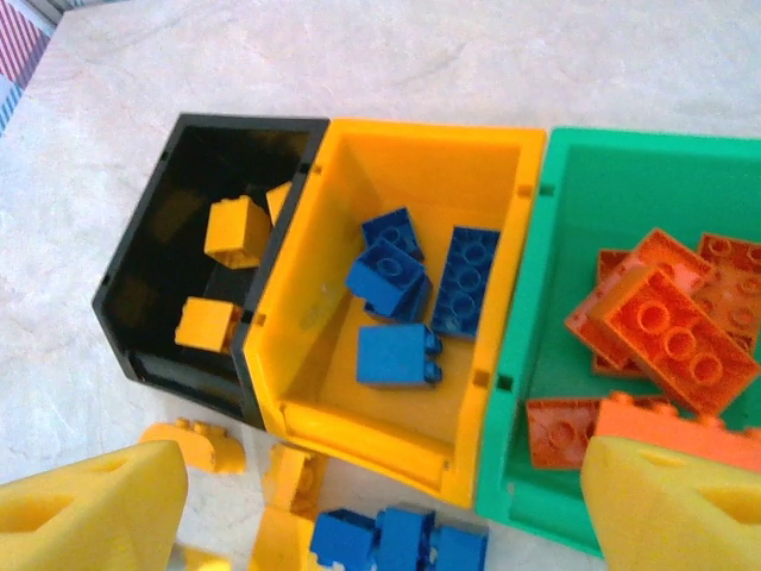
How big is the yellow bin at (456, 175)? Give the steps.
Actual size ≈ 17.8 cm
Opposite edges: (350, 460), (418, 125)
Apparent size = √((418 - 350)² + (460 - 125)²) = 342 px
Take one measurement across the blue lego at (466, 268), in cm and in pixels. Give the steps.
Actual size ≈ 6.4 cm
Opposite edges: (452, 334), (476, 229)
Apparent size = √((476 - 452)² + (334 - 229)²) = 108 px
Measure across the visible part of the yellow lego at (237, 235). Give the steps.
Actual size ≈ 5.5 cm
Opposite edges: (232, 268), (244, 195)
Apparent size = √((244 - 232)² + (268 - 195)²) = 74 px
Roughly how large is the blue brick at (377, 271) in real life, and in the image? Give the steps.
Actual size ≈ 3.7 cm
Opposite edges: (358, 256), (409, 295)
Apparent size = √((409 - 358)² + (295 - 256)²) = 64 px
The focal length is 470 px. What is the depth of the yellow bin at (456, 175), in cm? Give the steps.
Depth = focal length × actual size / apparent size = 470 × 17.8 / 342 = 24.5 cm
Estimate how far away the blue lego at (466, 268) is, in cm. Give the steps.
Depth = focal length × actual size / apparent size = 470 × 6.4 / 108 = 27.9 cm
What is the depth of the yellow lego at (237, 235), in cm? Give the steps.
Depth = focal length × actual size / apparent size = 470 × 5.5 / 74 = 34.9 cm
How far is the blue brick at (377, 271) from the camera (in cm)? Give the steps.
Depth = focal length × actual size / apparent size = 470 × 3.7 / 64 = 27.2 cm
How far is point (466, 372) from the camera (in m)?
0.269
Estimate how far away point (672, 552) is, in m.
0.067
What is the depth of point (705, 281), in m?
0.221
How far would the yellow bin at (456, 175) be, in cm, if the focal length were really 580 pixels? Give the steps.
Depth = focal length × actual size / apparent size = 580 × 17.8 / 342 = 30.2 cm
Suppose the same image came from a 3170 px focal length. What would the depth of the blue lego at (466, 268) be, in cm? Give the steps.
Depth = focal length × actual size / apparent size = 3170 × 6.4 / 108 = 187.9 cm
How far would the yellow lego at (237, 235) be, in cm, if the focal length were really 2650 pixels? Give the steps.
Depth = focal length × actual size / apparent size = 2650 × 5.5 / 74 = 197.0 cm
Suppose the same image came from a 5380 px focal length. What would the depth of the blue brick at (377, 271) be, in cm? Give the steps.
Depth = focal length × actual size / apparent size = 5380 × 3.7 / 64 = 311.0 cm
